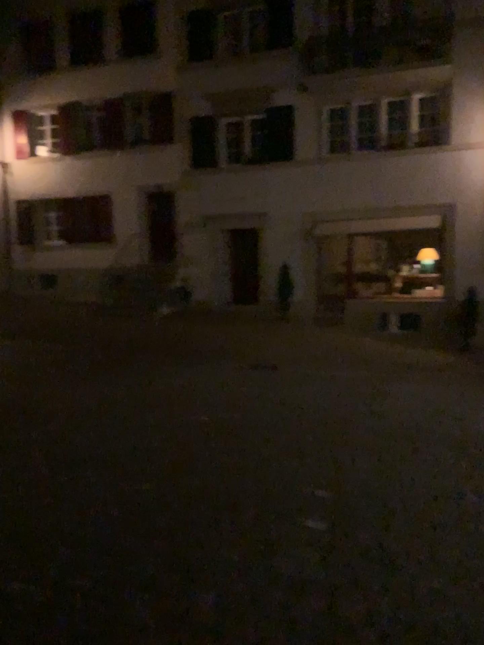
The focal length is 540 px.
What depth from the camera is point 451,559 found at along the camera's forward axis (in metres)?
3.02

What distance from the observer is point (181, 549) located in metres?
2.96

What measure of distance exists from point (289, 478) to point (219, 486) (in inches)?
21.8

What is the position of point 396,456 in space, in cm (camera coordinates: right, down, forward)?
(131, 119, 461)

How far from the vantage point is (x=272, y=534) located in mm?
3182

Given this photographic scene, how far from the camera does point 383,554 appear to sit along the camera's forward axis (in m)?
3.03

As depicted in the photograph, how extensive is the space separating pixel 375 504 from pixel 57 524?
2038 mm

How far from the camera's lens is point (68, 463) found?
13.2 feet

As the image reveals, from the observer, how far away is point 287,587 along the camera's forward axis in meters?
2.66

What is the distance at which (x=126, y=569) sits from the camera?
274cm

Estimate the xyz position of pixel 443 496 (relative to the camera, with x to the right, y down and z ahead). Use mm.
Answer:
(1440, 1286, 3865)

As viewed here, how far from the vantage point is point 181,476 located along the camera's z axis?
13.0 feet

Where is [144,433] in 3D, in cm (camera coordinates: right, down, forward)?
(-86, 104, 481)

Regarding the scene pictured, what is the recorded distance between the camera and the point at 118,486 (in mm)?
3717
